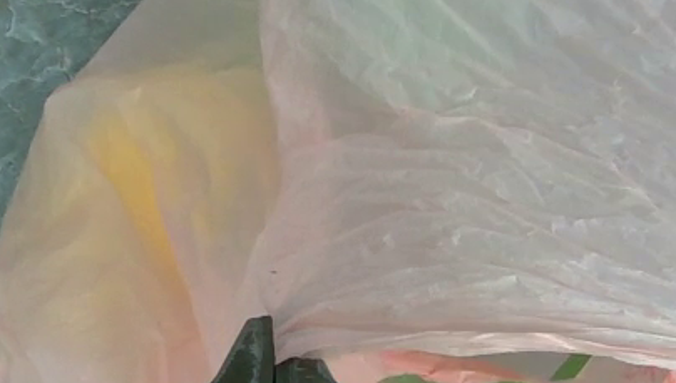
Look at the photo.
**Question:** Depth reading at the spot at (96, 352)? (in millimetres)
**Answer:** 264

**Question:** What distance is the spot at (12, 255) from the camera at? (in millimetres)
**Answer:** 276

**Question:** From this vantage point, how far off is the spot at (12, 168)? (in millimetres)
**Answer:** 287

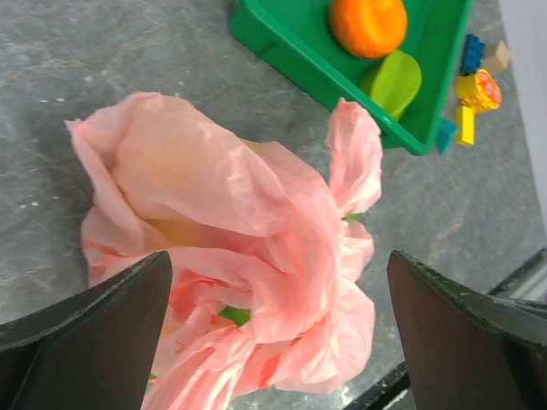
**Question:** Depth reading at the spot at (318, 89)? (in millimetres)
**Answer:** 383

**Question:** What distance is the spot at (418, 172) from the camera at? (in millimetres)
**Answer:** 492

**Question:** From this vantage point, how far off is the spot at (309, 331)? (in millimetres)
**Answer:** 189

